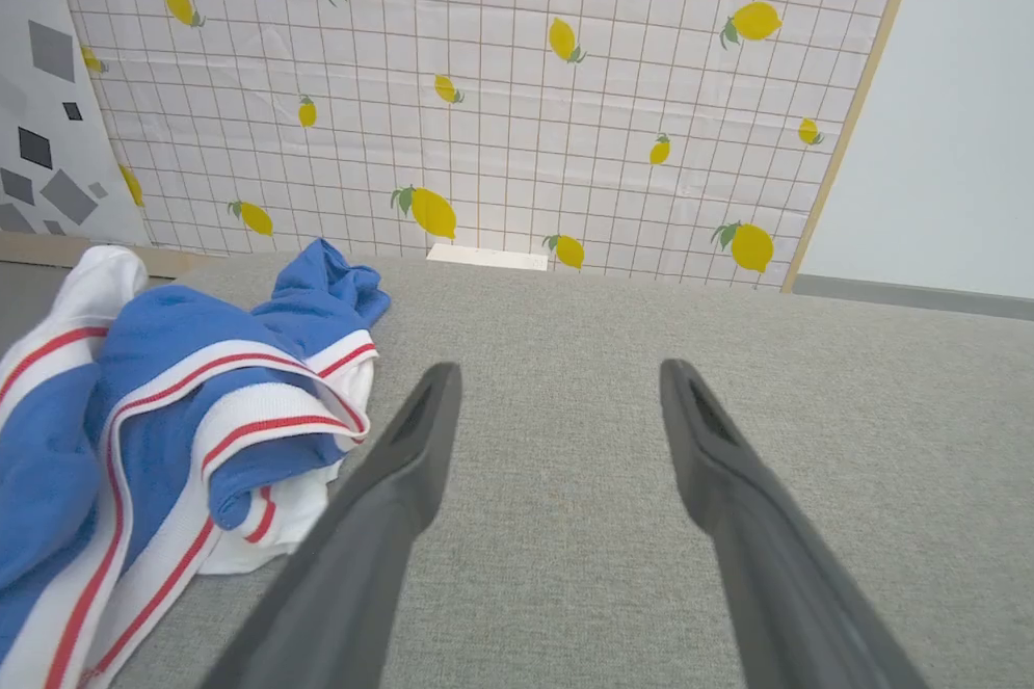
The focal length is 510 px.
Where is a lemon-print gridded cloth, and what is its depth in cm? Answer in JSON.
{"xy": [594, 124], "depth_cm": 77.3}
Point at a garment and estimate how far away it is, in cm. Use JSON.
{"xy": [169, 425], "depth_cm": 19.8}
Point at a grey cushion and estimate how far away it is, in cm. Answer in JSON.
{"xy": [982, 446], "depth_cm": 29.2}
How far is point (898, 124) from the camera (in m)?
0.887
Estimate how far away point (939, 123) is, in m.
0.881
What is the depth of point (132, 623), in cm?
18.3
